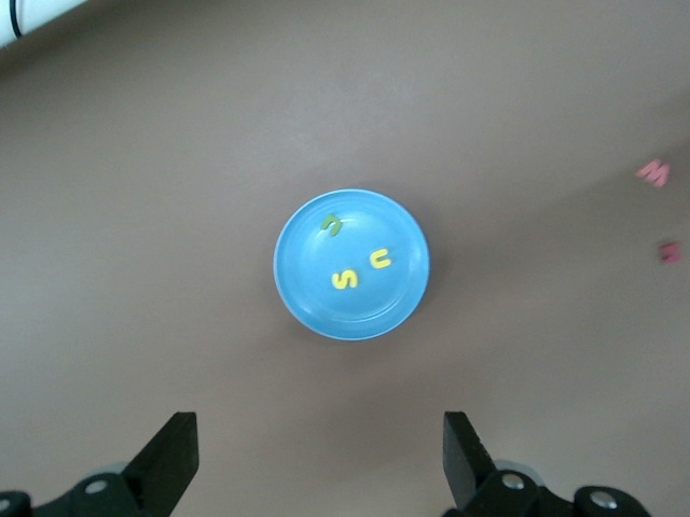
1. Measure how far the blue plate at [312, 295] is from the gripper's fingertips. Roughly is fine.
396 millimeters
